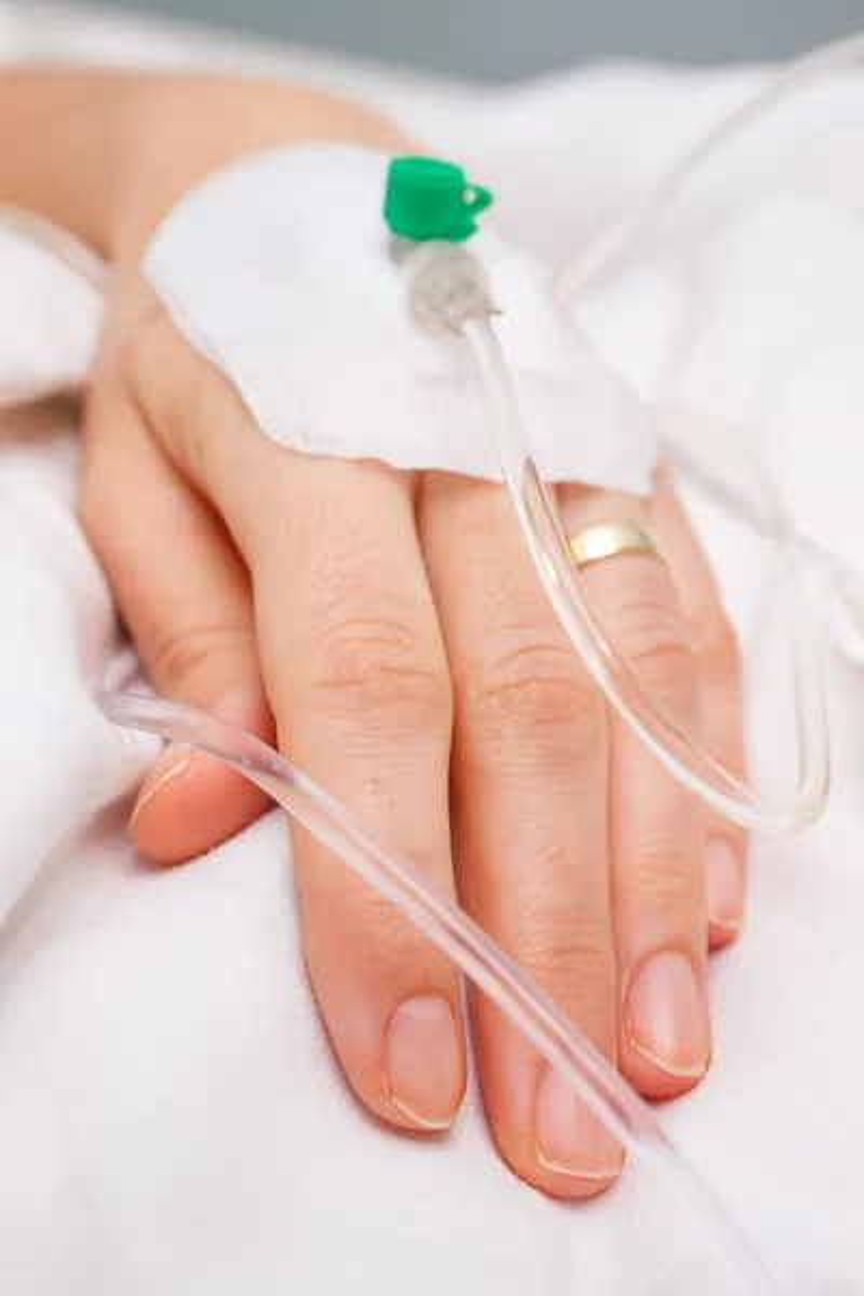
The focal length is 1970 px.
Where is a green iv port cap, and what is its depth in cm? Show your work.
Position in the image: (433, 199)
Opposite edges: (387, 186), (478, 214)
Size in the image = sqrt((478 - 387)^2 + (214 - 186)^2) = 95 px
Real size ≈ 1.4 cm
Depth = focal length * real size / size in the image = 1970 * 1.4 / 95 = 29.0 cm
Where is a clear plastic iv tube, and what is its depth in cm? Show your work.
Position in the image: (467, 957)
Opposite edges: (104, 692), (778, 1288)
Size in the image = sqrt((778 - 104)^2 + (1288 - 692)^2) = 900 px
Real size ≈ 10.6 cm
Depth = focal length * real size / size in the image = 1970 * 10.6 / 900 = 23.2 cm
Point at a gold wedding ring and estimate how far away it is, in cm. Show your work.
Position in the image: (610, 543)
Opposite edges: (569, 547), (653, 538)
Size in the image = sqrt((653 - 569)^2 + (547 - 538)^2) = 84 px
Real size ≈ 1.3 cm
Depth = focal length * real size / size in the image = 1970 * 1.3 / 84 = 30.5 cm
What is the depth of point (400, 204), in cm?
29.1
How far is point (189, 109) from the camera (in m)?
0.368
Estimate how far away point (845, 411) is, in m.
0.327
